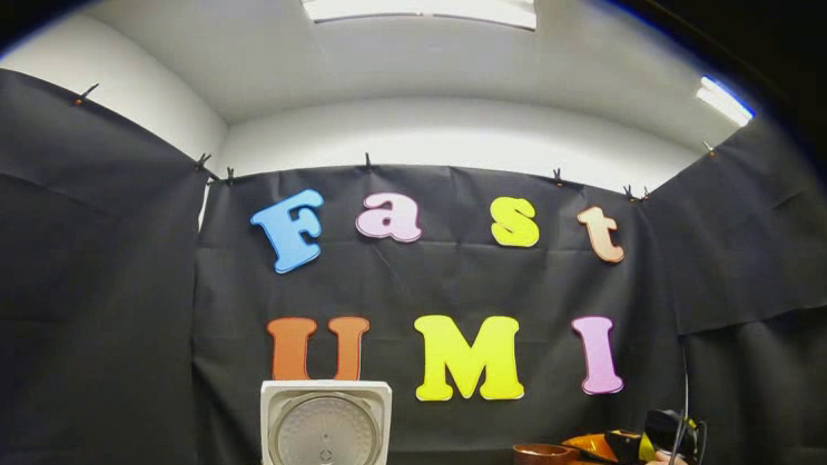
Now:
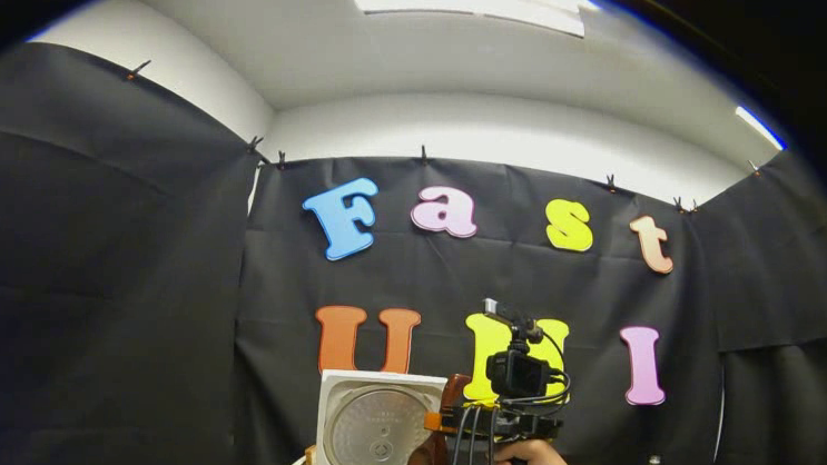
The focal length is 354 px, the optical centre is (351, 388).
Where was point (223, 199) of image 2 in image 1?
[172, 219]
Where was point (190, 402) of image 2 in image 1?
[151, 419]
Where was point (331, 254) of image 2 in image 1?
[279, 267]
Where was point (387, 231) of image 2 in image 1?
[334, 241]
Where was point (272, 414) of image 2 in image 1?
[231, 427]
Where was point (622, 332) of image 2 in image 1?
[574, 323]
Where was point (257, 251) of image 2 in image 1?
[208, 269]
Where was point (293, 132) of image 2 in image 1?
[243, 147]
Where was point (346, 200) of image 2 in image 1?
[293, 213]
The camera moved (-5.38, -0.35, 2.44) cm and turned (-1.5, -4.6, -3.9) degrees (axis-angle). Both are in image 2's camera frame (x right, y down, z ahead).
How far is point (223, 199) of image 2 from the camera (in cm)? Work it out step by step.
In image 1: (172, 219)
Lens distortion: too large to triangulate
Depth ≈ 90.3 cm
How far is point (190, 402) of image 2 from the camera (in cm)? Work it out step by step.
In image 1: (151, 419)
Lens distortion: too large to triangulate
Depth ≈ 90.0 cm
